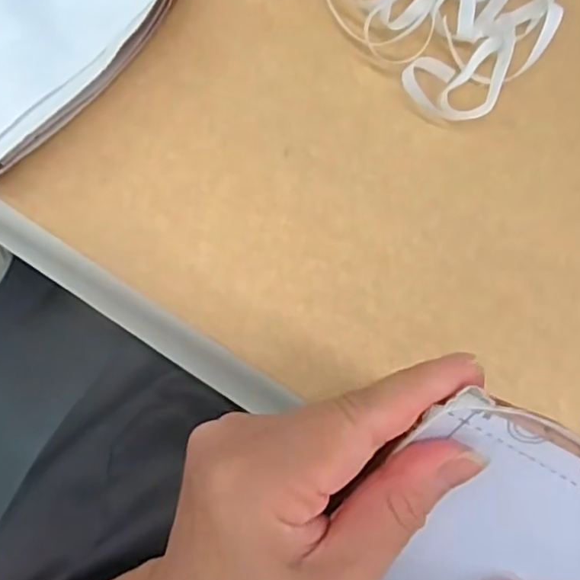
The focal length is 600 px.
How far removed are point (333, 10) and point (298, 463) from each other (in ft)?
0.974

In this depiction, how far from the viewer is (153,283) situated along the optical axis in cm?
34.9

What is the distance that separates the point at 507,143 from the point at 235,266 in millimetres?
187

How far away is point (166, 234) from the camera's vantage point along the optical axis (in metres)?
0.351

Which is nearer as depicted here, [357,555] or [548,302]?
[357,555]

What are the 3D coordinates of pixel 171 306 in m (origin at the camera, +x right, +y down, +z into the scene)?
(-0.069, 0.008, 0.350)

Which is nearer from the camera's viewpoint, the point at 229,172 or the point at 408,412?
the point at 408,412

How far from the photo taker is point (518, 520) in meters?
0.227

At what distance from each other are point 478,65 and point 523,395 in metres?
0.198

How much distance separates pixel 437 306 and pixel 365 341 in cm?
4.7

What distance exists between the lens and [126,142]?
13.99 inches

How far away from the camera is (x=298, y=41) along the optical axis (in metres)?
0.371

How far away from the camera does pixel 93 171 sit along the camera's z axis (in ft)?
1.160

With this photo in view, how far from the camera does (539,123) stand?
1.215 feet

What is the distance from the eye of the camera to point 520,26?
0.376 metres

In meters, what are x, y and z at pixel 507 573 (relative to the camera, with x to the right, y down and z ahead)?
(0.082, 0.105, 0.241)

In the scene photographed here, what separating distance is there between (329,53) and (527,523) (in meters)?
0.281

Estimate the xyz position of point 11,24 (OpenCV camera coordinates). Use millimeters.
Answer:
(-168, -160, 341)

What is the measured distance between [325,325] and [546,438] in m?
0.155

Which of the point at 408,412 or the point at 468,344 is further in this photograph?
the point at 468,344

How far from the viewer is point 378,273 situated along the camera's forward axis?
35.5 cm
